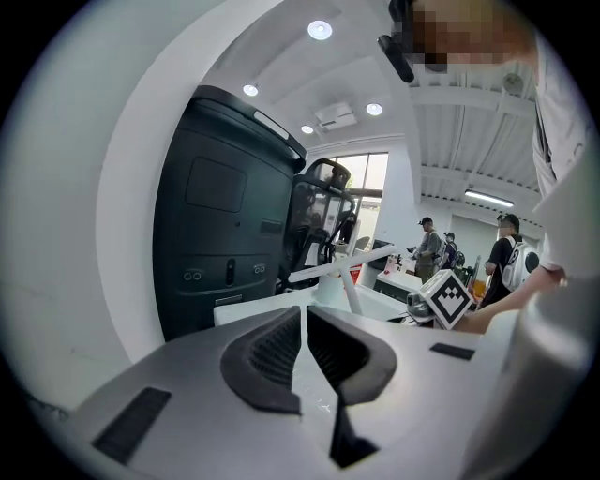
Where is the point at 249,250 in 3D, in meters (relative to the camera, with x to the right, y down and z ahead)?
(-0.167, 0.041, 0.454)

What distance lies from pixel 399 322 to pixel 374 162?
236.27 inches

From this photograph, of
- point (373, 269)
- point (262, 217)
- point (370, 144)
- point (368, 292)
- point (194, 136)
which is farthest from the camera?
point (370, 144)

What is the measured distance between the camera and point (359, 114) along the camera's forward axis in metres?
3.797

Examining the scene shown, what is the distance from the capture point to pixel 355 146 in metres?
4.899

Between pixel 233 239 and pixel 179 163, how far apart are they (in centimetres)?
24.8

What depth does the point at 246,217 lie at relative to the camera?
41.5 cm

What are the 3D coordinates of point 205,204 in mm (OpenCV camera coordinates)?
(-240, -85, 316)

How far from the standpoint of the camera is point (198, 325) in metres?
0.342

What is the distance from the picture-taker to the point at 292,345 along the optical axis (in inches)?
3.32

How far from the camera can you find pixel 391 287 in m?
1.027

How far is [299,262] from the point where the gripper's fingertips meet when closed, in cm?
77.6

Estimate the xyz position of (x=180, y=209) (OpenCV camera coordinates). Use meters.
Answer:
(-0.285, -0.069, 0.275)

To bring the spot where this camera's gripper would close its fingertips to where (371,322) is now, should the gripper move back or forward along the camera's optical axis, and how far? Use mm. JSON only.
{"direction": "back", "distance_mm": 42}

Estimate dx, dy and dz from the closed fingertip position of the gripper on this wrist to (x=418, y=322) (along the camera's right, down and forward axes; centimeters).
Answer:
(17.4, 7.6, 5.1)

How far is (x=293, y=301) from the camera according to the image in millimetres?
437

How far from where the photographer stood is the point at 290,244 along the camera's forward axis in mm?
900

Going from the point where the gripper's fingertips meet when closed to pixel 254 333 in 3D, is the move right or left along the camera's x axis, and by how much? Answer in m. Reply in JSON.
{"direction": "left", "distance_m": 0.031}

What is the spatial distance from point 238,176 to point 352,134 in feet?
20.078

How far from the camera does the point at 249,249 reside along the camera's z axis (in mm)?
453

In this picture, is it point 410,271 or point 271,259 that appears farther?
point 410,271

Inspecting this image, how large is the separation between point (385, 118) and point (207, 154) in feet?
19.880

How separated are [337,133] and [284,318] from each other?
6773 millimetres

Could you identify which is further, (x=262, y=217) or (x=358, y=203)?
(x=358, y=203)

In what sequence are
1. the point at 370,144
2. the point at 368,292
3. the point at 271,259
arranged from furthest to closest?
the point at 370,144 → the point at 368,292 → the point at 271,259

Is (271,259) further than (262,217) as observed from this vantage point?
Yes

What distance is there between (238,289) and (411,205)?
16.718 ft
